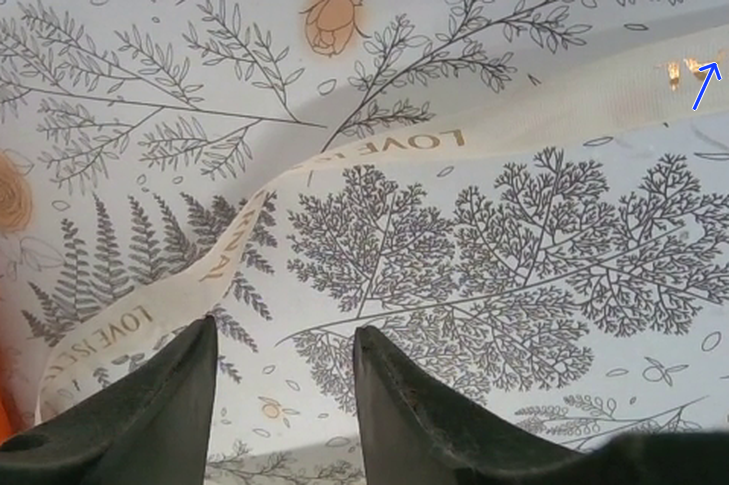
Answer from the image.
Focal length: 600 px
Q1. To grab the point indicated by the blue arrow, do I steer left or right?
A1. right

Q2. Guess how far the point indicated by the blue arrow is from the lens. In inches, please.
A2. 6.3 inches

